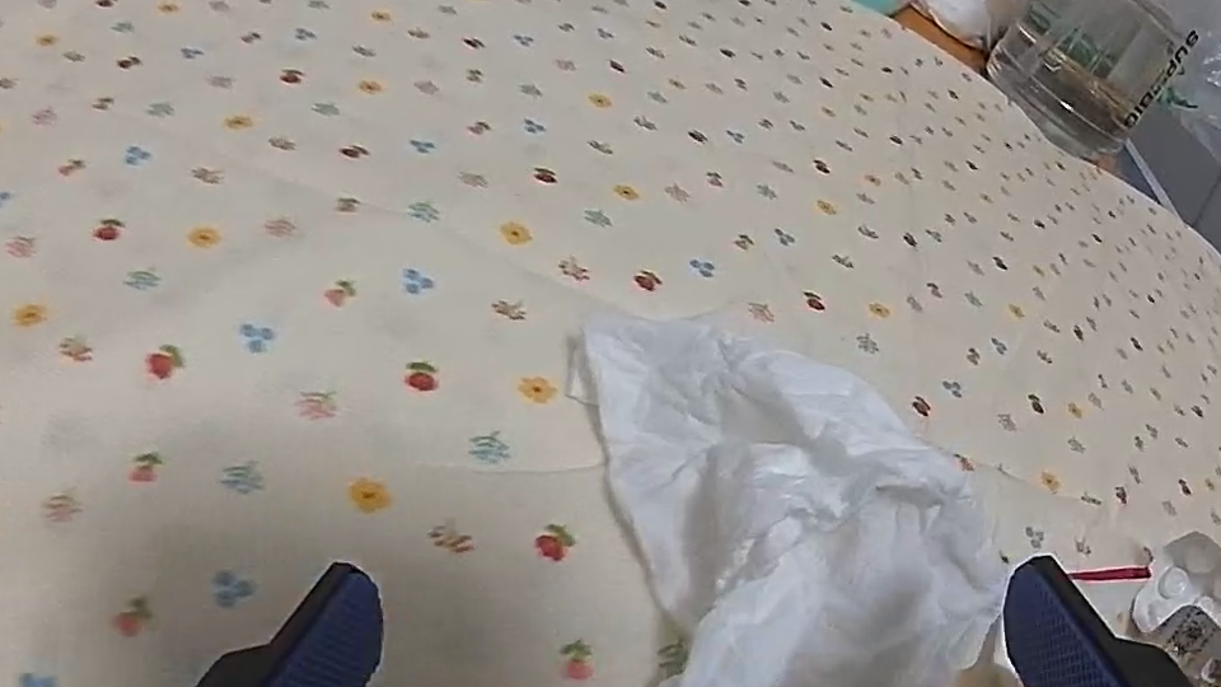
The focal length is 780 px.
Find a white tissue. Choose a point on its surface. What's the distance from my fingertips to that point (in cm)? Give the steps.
Where the fingertips would meet: at (687, 553), depth ~ 13.1 cm
White tissue: at (819, 552), depth ~ 13.6 cm
Ahead = object depth - fingertip depth = 13.6 - 13.1 = 0.5 cm
Right of the fingertips ~ 2.4 cm
Down from the fingertips ~ 0.2 cm
Distance = sqrt(ahead**2 + right**2 + down**2) = sqrt(0.5**2 + 2.4**2 + 0.2**2) = 2.5 cm
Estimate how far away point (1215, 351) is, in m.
0.384
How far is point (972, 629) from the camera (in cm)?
14.0
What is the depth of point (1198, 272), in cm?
47.2
